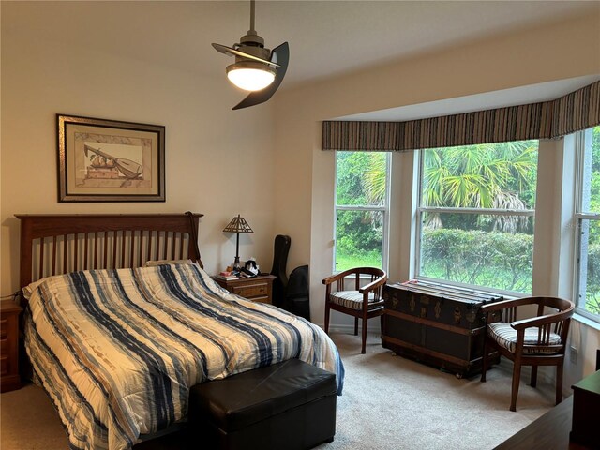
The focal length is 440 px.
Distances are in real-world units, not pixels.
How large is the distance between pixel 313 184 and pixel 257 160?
0.73m

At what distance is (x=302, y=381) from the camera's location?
101 inches

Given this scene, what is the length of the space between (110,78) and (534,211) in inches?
155

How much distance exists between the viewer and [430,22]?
3.03m

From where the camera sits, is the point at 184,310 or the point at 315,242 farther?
the point at 315,242

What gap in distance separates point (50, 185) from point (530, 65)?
152 inches

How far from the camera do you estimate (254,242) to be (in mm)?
5086

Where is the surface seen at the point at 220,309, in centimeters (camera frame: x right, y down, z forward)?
(-61, 65, 342)

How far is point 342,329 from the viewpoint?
16.1 feet

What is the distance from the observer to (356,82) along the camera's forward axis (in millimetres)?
4375

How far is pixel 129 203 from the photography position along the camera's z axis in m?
4.15

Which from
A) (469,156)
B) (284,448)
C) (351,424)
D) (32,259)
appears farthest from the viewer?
(469,156)

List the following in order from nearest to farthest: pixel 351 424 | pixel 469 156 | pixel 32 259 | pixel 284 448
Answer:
1. pixel 284 448
2. pixel 351 424
3. pixel 32 259
4. pixel 469 156

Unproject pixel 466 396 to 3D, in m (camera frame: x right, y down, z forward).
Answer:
(1.27, 1.31, 3.39)

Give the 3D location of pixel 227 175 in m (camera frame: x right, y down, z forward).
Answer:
(-0.79, -0.53, 4.80)

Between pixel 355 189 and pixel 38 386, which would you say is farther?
pixel 355 189

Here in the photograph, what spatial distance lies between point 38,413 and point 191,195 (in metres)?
2.32

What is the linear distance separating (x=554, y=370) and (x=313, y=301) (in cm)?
233

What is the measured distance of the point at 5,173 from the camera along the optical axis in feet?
11.5

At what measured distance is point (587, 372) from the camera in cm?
319

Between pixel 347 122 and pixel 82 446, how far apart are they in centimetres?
369

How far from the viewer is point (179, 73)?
4.39m

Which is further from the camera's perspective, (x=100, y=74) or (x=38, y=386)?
(x=100, y=74)
